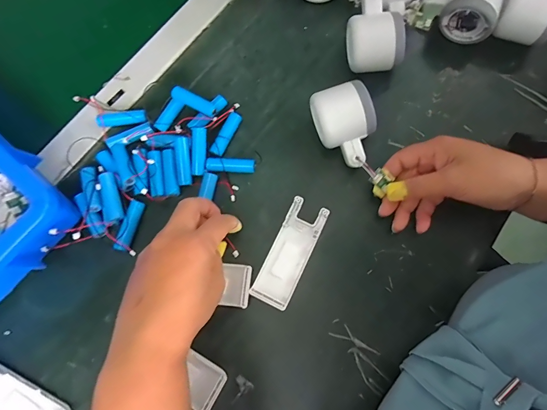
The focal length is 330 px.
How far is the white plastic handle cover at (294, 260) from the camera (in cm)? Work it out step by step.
Endpoints: (322, 208), (273, 307)
Real size ≈ 11.2 cm
Size in the image = √((322 - 273)² + (307 - 208)²) = 110 px
Depth = focal length · real size / size in the image = 330 · 11.2 / 110 = 33.6 cm
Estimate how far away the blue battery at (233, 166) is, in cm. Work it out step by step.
Endpoints: (205, 164), (255, 166)
Real size ≈ 5.3 cm
Size in the image = √((255 - 205)² + (166 - 164)²) = 50 px
Depth = focal length · real size / size in the image = 330 · 5.3 / 50 = 35.0 cm
